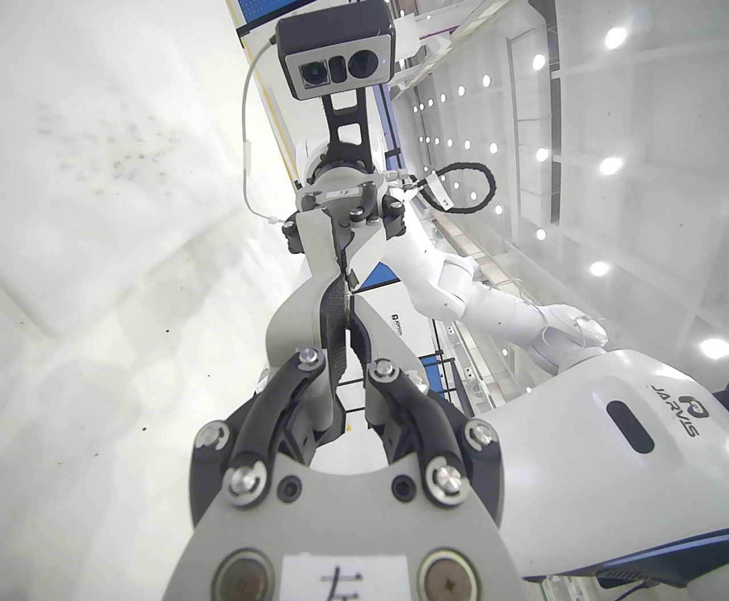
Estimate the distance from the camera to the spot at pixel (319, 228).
The camera is 6.4 inches from the spot at pixel (319, 228).
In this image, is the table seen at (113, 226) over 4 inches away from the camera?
Yes
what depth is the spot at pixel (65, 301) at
Its depth is about 5.7 inches.
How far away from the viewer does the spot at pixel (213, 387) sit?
It's about 9.8 inches away.
